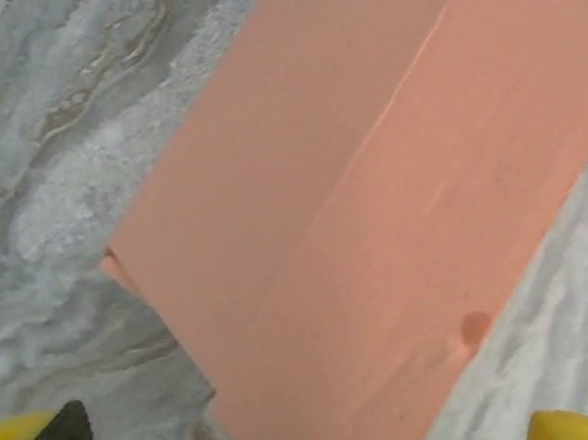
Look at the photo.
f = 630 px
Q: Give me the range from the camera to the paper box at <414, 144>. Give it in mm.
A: I'd estimate 110 mm.
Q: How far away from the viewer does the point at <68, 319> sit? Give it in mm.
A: Roughly 254 mm from the viewpoint.
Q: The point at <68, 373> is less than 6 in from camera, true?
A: No
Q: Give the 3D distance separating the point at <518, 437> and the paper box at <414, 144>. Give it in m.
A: They're about 0.121 m apart.
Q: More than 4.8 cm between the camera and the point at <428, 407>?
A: Yes
